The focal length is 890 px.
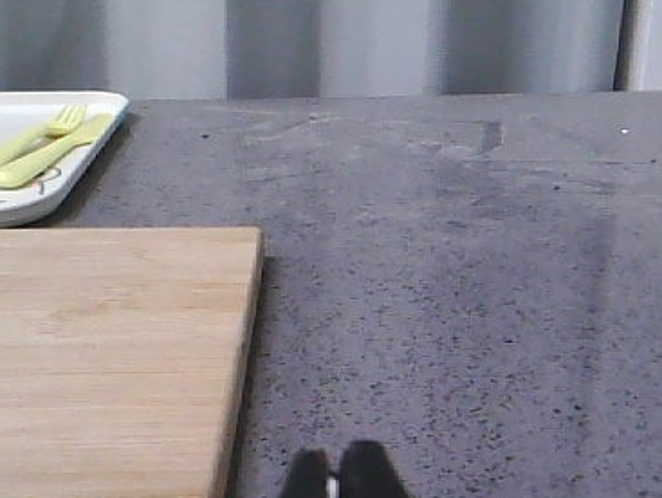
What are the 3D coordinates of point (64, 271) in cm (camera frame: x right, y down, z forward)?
(-11.2, 1.0, 37.3)

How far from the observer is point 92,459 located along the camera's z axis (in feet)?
0.823

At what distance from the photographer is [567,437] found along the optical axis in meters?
0.287

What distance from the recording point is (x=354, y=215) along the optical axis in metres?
0.482

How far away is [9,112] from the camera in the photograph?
0.680m

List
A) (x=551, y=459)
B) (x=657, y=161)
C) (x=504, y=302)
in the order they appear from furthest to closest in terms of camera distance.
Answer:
(x=657, y=161), (x=504, y=302), (x=551, y=459)

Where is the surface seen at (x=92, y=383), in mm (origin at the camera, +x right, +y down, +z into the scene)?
(-77, 44, 288)

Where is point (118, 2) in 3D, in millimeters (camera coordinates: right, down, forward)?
(-177, -205, 749)

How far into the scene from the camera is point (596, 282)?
1.303 feet

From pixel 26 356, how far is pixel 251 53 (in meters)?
0.494

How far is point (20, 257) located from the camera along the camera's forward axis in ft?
1.272

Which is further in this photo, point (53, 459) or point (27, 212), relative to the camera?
point (27, 212)

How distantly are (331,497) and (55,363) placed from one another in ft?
0.738

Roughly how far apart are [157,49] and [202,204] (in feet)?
1.000

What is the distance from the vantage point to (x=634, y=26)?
73.5cm

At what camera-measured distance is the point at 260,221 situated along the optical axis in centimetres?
47.5

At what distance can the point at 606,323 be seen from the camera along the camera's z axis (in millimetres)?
360

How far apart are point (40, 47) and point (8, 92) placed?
3.50 inches

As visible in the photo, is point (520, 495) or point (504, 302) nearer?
point (520, 495)

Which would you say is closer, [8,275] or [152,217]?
[8,275]

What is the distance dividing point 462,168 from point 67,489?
37.5cm

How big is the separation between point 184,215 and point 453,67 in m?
0.354

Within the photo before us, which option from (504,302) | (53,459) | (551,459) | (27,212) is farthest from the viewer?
(27,212)
